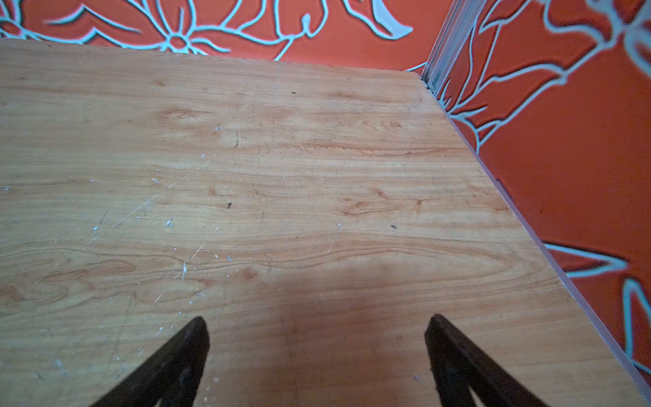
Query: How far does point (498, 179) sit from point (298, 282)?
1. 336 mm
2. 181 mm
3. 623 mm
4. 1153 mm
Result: 1.
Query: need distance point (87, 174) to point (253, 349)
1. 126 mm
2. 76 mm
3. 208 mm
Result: 3.
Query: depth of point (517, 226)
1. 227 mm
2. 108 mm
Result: 1.
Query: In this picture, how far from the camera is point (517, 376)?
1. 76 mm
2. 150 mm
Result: 2.
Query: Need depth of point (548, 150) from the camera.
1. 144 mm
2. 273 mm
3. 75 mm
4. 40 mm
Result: 2.
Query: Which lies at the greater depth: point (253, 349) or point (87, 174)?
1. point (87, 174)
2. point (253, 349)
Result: 1.
